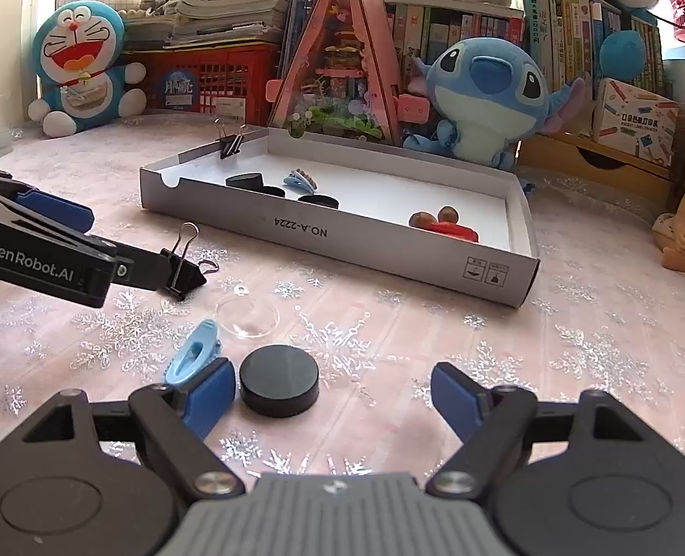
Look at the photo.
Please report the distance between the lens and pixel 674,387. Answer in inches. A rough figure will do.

7

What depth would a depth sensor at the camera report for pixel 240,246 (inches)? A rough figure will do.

11

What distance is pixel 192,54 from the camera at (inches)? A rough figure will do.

23

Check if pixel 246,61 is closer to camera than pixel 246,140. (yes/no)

no

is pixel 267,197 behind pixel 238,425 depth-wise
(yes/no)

yes

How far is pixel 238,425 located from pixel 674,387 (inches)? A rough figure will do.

10

